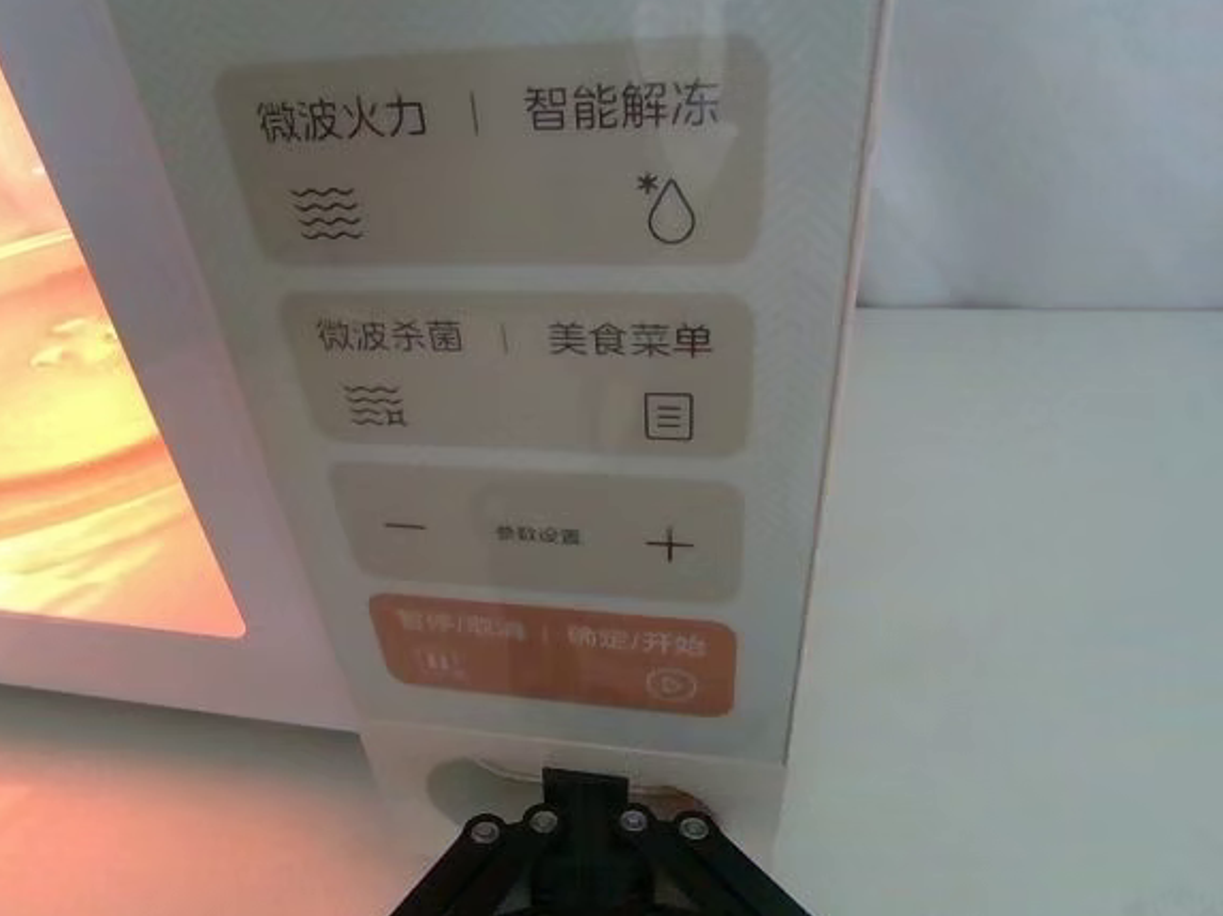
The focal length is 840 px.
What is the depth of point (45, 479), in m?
0.265
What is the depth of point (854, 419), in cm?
32.8
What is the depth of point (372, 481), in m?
0.120
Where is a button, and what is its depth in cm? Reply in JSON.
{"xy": [652, 539], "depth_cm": 11.6}
